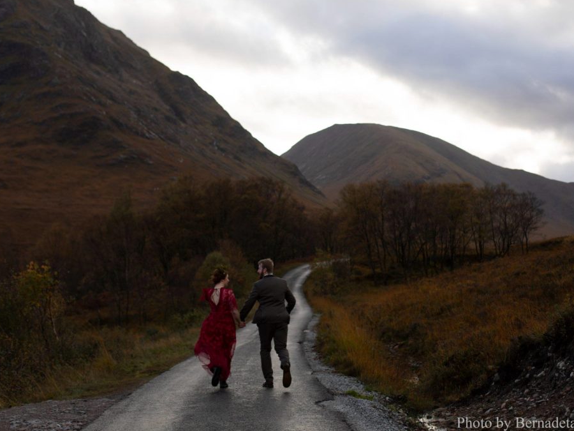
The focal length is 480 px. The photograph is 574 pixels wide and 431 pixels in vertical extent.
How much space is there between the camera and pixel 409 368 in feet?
48.8

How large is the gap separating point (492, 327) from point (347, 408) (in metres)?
6.75

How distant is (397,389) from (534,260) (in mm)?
18814

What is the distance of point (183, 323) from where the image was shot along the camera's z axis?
3992 cm

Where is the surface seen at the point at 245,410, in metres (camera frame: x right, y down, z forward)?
(-0.68, 3.18, 7.82)

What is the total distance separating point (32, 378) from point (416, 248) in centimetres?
6911

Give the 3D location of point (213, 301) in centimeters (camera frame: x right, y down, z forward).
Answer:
(-150, 175, 977)

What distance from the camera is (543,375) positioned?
303 inches

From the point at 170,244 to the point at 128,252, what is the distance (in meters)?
9.35

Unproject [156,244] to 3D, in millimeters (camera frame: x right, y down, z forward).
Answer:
(-17543, 3871, 64420)

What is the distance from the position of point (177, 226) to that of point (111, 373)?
51.1 metres

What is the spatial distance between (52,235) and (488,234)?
66.0 metres

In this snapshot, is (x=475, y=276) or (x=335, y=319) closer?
(x=335, y=319)

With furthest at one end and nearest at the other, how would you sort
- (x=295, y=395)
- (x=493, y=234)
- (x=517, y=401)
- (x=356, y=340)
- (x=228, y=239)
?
(x=493, y=234) > (x=228, y=239) > (x=356, y=340) > (x=295, y=395) > (x=517, y=401)

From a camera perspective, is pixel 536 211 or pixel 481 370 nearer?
pixel 481 370

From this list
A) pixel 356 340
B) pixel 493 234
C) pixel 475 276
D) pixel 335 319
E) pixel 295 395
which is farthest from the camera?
pixel 493 234

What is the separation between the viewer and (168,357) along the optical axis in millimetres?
16865

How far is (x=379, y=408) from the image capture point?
27.0 ft

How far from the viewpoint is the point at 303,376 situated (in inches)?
448

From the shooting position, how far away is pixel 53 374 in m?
14.0

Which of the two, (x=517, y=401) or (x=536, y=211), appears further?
(x=536, y=211)

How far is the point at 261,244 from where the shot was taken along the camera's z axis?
7717cm

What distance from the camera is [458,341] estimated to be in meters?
12.7
